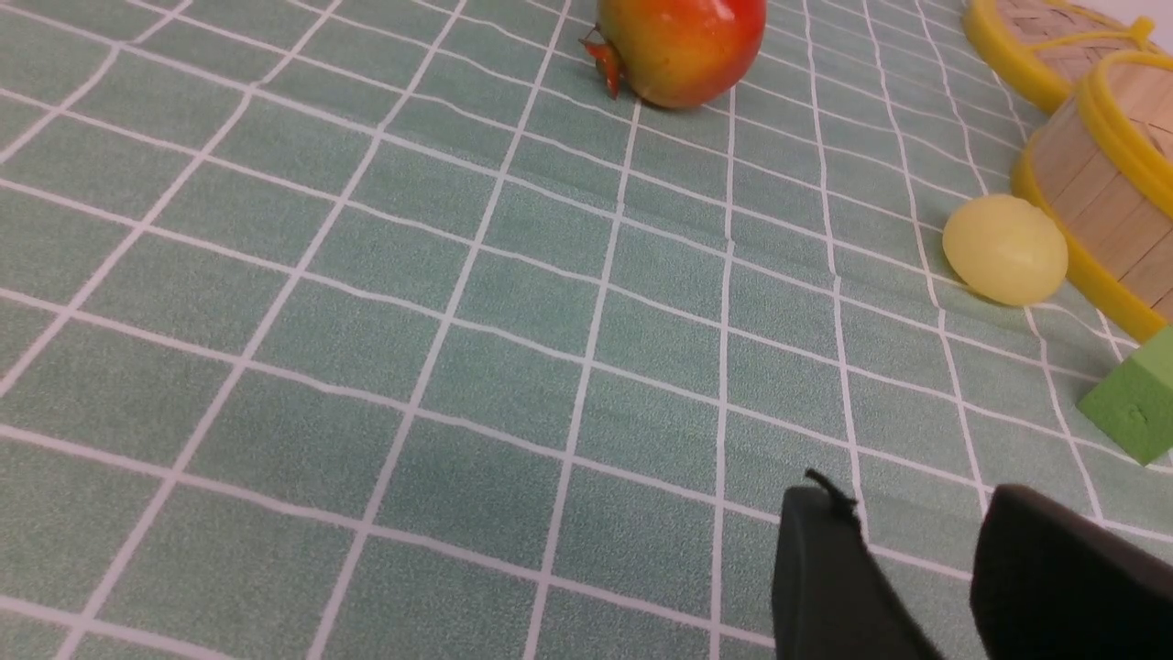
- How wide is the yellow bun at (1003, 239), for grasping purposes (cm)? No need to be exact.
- That'd be about 5 cm.
